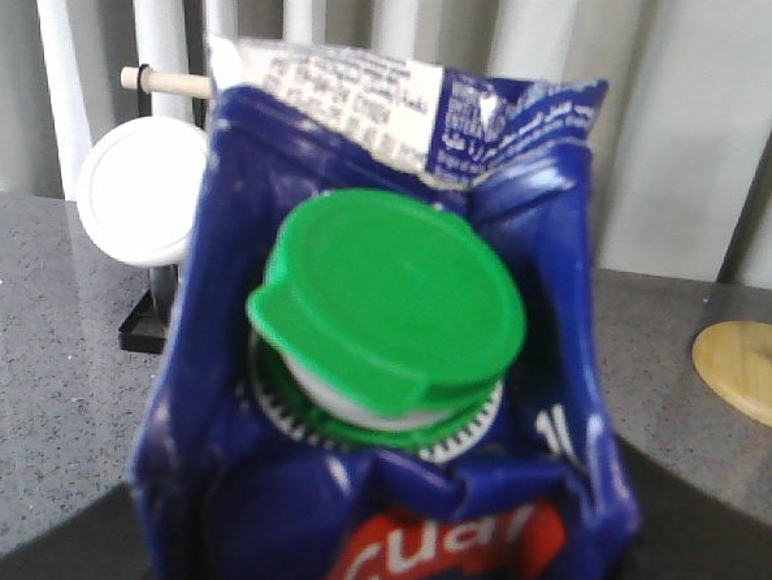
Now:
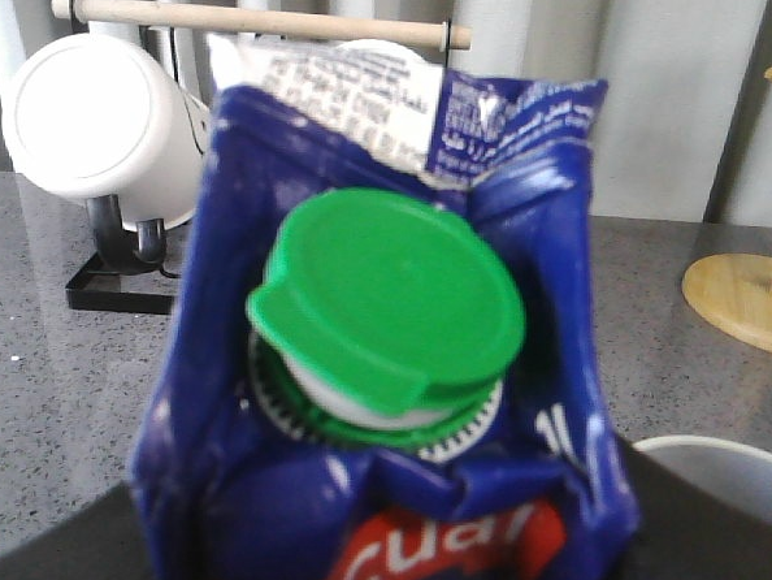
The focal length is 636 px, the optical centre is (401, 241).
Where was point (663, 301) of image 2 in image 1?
[673, 367]
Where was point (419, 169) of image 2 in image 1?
moved
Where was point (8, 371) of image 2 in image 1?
[68, 412]
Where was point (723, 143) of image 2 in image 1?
[739, 212]
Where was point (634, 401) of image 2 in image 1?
hidden
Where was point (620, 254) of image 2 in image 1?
[634, 314]
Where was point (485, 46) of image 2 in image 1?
hidden
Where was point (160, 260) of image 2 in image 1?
hidden
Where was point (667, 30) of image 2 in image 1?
[690, 104]
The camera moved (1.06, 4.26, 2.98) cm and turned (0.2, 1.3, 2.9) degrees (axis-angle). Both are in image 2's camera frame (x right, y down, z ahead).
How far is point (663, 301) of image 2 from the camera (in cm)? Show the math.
In image 1: (673, 367)
Lens distortion: small
Corrected for the turn = (673, 367) rotated by (-0.2, -1.3, -2.9) degrees = (662, 355)
Shift in y = 355 - 301 = 54 px
Pixels from centre = 355 - 241 = 114 px
Depth = (focal length * move down - pixels from centre * move ahead) / shift = (636 * 4.26 - 114 * 2.98) / 54 = (2709.36 - 339.72) / 54 = 2369.64 / 54 = 43.9 cm
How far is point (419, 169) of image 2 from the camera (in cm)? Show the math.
In image 1: it moved, so can't triangulate
Depth by eye: about 8.7 cm
